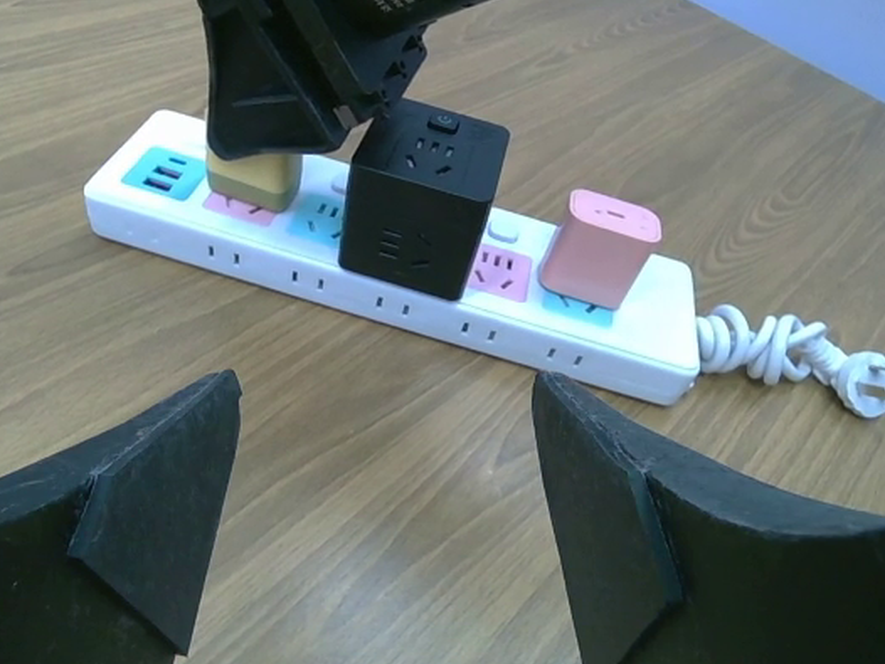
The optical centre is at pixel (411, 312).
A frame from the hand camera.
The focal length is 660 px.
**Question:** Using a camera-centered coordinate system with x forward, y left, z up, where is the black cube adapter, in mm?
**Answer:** 263, -4, 44

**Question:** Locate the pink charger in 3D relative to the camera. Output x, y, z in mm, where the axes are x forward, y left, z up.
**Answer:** 289, -84, 28

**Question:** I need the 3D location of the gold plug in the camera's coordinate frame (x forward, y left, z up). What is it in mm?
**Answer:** 304, 73, 62

